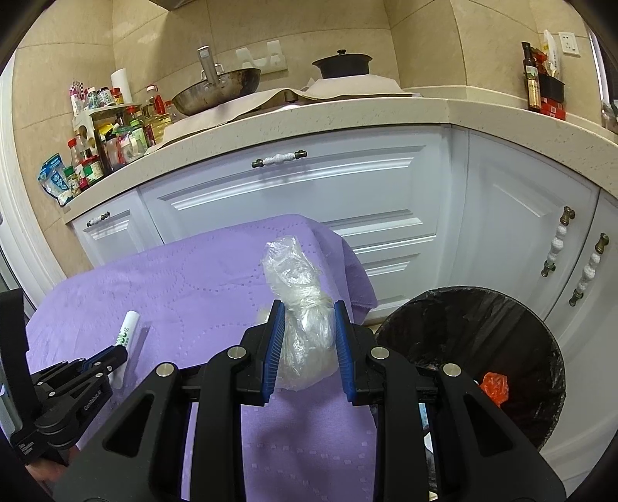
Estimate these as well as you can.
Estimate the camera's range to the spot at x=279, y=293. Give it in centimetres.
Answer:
12.9 cm
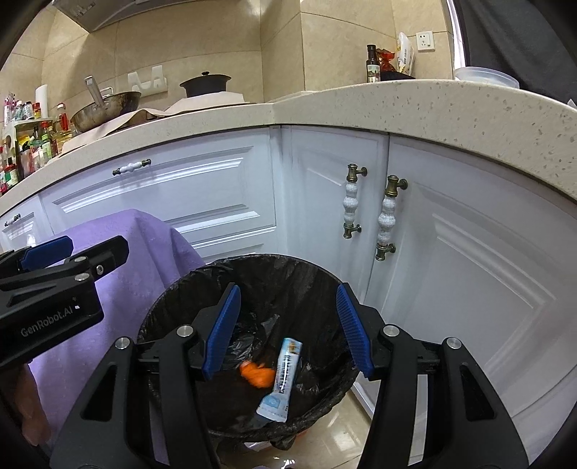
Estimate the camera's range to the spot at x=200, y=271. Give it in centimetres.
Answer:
32.4 cm
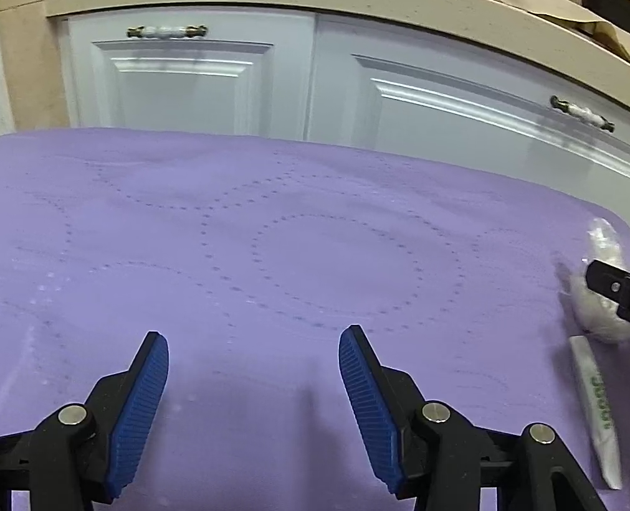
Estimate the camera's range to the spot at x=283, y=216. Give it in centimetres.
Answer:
25.1 cm
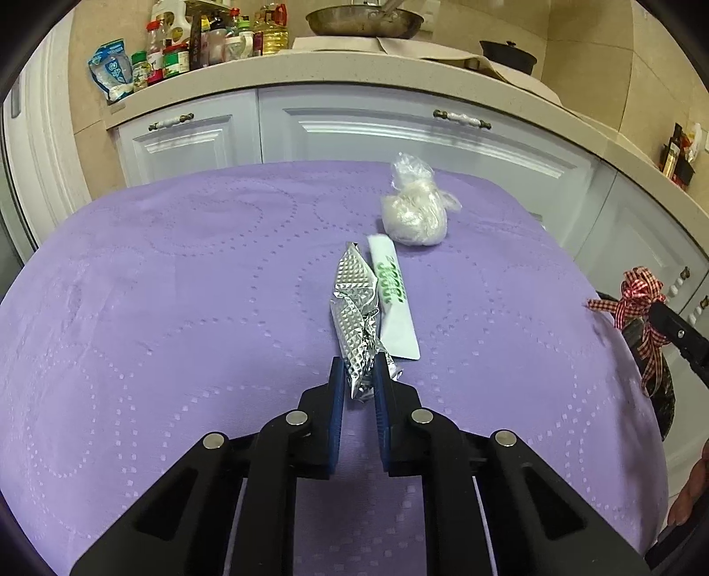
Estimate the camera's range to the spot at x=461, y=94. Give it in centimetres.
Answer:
37.0 cm
